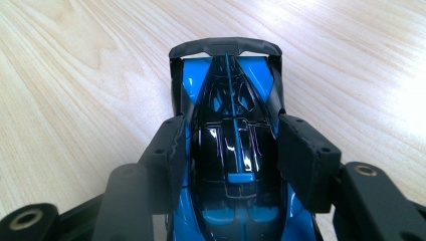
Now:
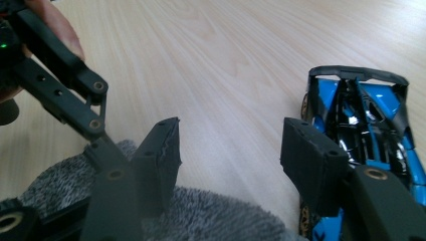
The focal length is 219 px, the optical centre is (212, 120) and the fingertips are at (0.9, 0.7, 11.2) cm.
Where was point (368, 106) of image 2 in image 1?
[239, 91]
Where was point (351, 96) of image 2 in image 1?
[221, 79]
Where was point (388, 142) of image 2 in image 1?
[255, 139]
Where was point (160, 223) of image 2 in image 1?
out of view
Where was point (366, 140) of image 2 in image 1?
[229, 143]
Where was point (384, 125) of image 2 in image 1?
[257, 111]
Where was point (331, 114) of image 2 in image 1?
[197, 109]
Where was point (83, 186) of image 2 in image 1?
out of view
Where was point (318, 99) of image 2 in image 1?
[182, 90]
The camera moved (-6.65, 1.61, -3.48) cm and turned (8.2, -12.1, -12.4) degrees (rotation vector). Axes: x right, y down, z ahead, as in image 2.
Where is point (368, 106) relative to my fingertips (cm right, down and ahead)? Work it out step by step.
In image 1: (239, 91)
Lens distortion: small
Without the rotation = (239, 91) rotated by (-8.2, 12.1, 12.4) degrees = (290, 134)
Shift in x = 290 - 368 = -78 px
Pixels from centre = 290 - 212 = 78 px
Depth = (focal length * move right - pixels from centre * move ahead) / shift = (219 * (-6.65) - 78 * (-3.48)) / (-78) = (-1456.35 - (-271.44)) / (-78) = -1184.91 / (-78) = 15.2 cm
Right of the camera = (x - centre x) * depth / focal length = (368 - 212) * 15.2 / 219 = 10.8 cm
Down from the camera = (y - centre y) * depth / focal length = (106 - 120) * 15.2 / 219 = -1.0 cm
Offset = (right, down, depth) - fingertips = (10.8, -1.0, 15.2) - (0.9, 0.7, 11.2) = (9.9, -1.7, 4.0) cm
Would closing now pinch that exact spot? no
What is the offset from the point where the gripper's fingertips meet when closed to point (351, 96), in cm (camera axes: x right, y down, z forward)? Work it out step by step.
In image 1: (221, 79)
Lens distortion: small
Without the rotation = (221, 79) rotated by (-8.2, 12.1, 12.4) degrees = (273, 118)
Shift in x = 273 - 351 = -78 px
Pixels from centre = 273 - 212 = 61 px
Depth = (focal length * move right - pixels from centre * move ahead) / shift = (219 * (-6.65) - 61 * (-3.48)) / (-78) = (-1456.35 - (-212.28)) / (-78) = -1244.07 / (-78) = 15.9 cm
Right of the camera = (x - centre x) * depth / focal length = (351 - 212) * 15.9 / 219 = 10.1 cm
Down from the camera = (y - centre y) * depth / focal length = (96 - 120) * 15.9 / 219 = -1.7 cm
Offset = (right, down, depth) - fingertips = (10.1, -1.7, 15.9) - (0.9, 0.7, 11.2) = (9.2, -2.4, 4.7) cm
Would closing now pinch that exact spot? no
